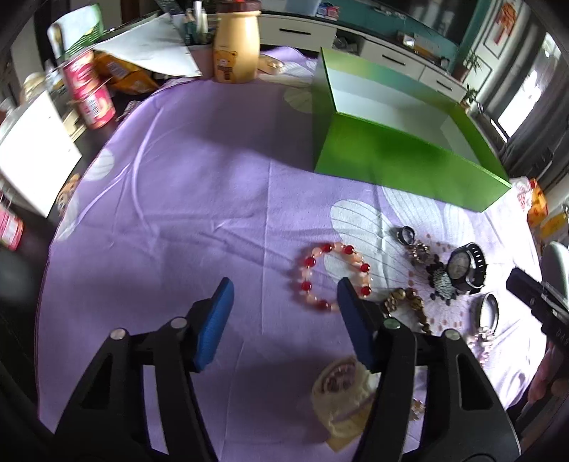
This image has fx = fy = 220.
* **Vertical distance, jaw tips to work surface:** 1.0 in
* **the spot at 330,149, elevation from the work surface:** 1.3 in
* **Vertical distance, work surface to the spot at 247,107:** 0.0 in
